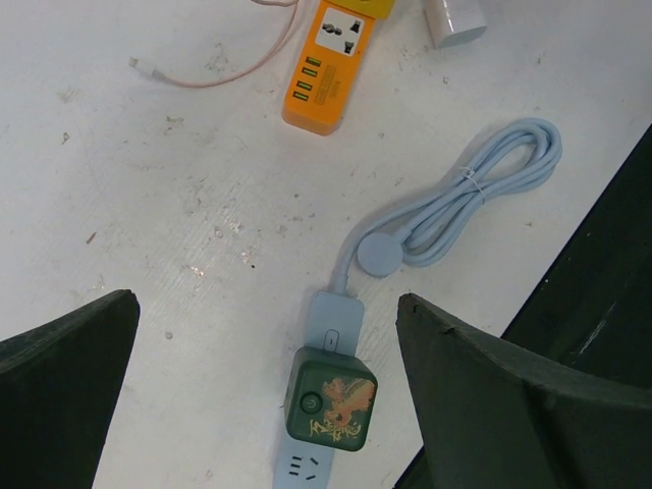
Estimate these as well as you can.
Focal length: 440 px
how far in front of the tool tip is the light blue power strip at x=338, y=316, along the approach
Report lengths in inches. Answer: roughly 4.2 inches
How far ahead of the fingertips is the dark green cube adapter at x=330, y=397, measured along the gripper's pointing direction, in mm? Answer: roughly 32 millimetres
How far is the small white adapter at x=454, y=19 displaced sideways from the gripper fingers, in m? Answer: right: 0.149 metres
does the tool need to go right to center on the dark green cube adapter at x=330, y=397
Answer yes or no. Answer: yes
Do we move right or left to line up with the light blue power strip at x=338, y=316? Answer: right
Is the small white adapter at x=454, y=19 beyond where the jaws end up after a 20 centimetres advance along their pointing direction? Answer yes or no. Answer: yes
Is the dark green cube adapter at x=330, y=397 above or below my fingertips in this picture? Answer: below
